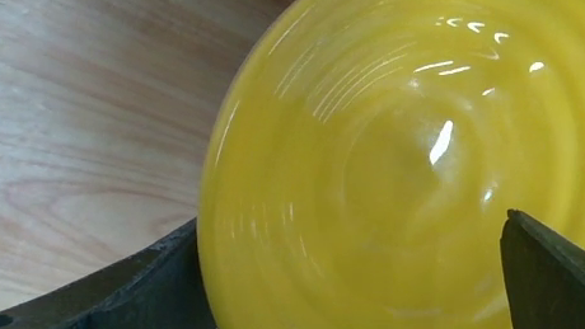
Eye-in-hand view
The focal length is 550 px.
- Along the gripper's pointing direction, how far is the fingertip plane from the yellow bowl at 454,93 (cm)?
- Approx. 2.5cm.
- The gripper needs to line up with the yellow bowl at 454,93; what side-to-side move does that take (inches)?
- It's 0.9in right.
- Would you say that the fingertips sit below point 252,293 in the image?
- No.
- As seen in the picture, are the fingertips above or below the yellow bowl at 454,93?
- In the picture, the fingertips are below the yellow bowl at 454,93.
